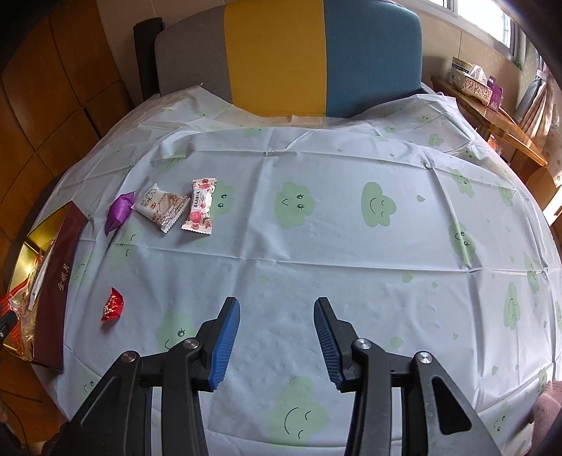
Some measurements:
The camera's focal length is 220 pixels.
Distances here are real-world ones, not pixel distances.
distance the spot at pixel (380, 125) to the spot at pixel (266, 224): 579 millimetres
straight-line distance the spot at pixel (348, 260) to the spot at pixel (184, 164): 269 millimetres
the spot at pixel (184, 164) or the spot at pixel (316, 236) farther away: The spot at pixel (184, 164)
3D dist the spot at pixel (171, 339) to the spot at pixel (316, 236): 175 millimetres
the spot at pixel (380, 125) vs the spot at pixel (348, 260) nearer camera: The spot at pixel (348, 260)
